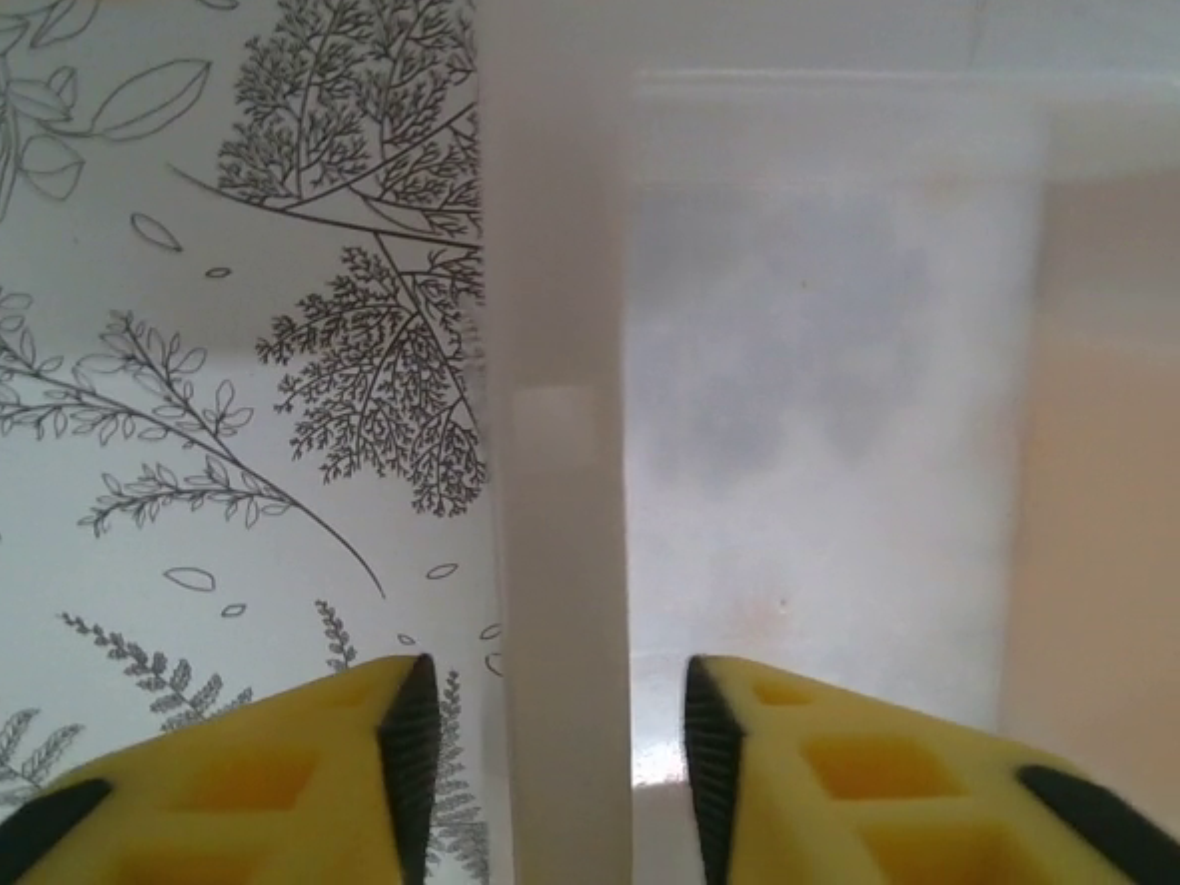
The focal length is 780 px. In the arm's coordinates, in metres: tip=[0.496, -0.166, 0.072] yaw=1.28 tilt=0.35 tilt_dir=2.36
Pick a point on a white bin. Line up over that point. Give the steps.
White bin: at (552, 428)
Going straight down, the gripper lands at: (515, 560)
Gap right in the picture ≈ 0.006 m
Gap up in the picture ≈ 0.024 m
Picture right, in the arm's axes = (cos(yaw), sin(yaw)) = (cos(1.28), sin(1.28)) = (0.287, 0.958)
Picture up, in the arm's axes = (-sin(yaw), cos(yaw)) = (-0.958, 0.287)
Move = gap right · picture right + gap up · picture up = 0.006 · (0.287, 0.958) + 0.024 · (-0.958, 0.287) = (-0.021, 0.013) m
Target = tip + move = (0.496, -0.166) + (-0.021, 0.013) = (0.475, -0.153) m
Length of the move = √((-0.021)² + 0.013²) = 0.025 m
Lined up before the move (within 0.02 m)? 0.025 ≥ 0.02, so no
